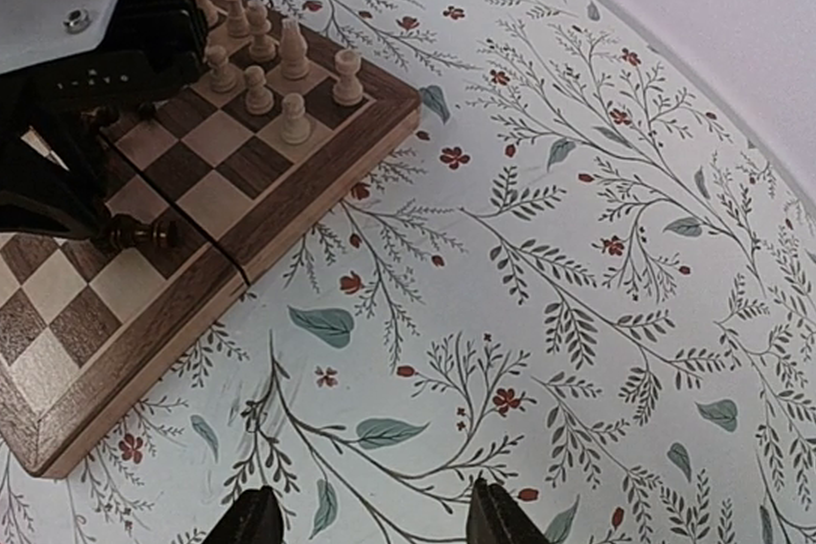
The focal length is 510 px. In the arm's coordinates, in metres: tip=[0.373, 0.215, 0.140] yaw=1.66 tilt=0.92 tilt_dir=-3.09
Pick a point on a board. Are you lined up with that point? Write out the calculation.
Board: pixel (63, 329)
Spot straight below the gripper: (357, 501)
Gap right in the image: about -0.141 m
Gap up in the image: about 0.071 m
Image right, in the arm's axes = (cos(yaw), sin(yaw)) = (cos(1.66), sin(1.66)) = (-0.089, 0.996)
Image up, in the arm's axes = (-sin(yaw), cos(yaw)) = (-0.996, -0.089)
Move = gap right * image right + gap up * image up = -0.141 * (-0.089, 0.996) + 0.071 * (-0.996, -0.089) = (-0.058, -0.147) m
Goal = tip + move = (0.373, 0.215) + (-0.058, -0.147) = (0.315, 0.068) m
Length of the move = sqrt((-0.058)^2 + (-0.147)^2) = 0.158 m
Lined up (within 0.02 m)? 0.158 >= 0.02, so no
